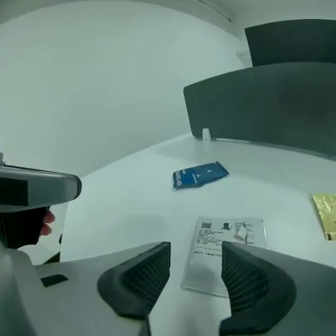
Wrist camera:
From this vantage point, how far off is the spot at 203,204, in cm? 19.3
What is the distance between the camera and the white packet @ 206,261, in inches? 4.3
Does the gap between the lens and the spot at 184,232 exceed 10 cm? Yes
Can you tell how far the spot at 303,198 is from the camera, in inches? 4.7
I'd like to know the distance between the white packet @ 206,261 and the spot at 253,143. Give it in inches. 16.7
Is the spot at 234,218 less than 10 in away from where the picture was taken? Yes
